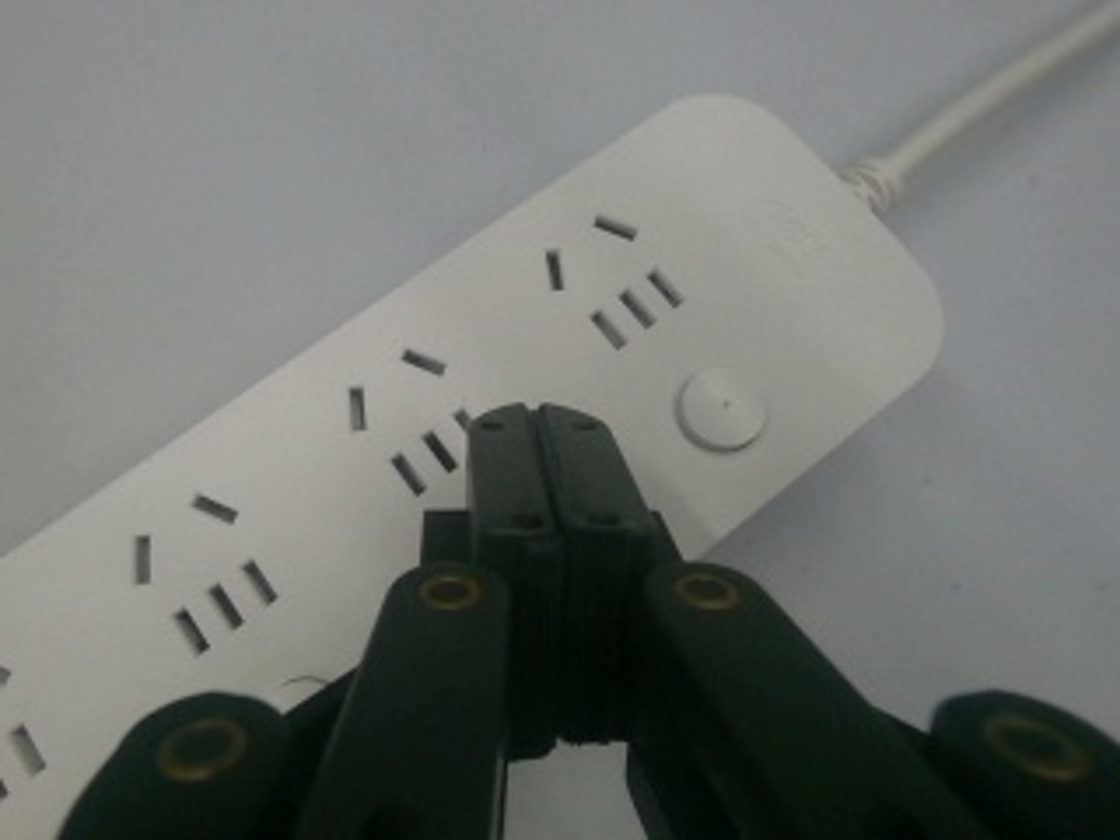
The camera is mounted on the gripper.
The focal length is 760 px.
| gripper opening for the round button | 14 millimetres |
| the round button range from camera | 127 millimetres |
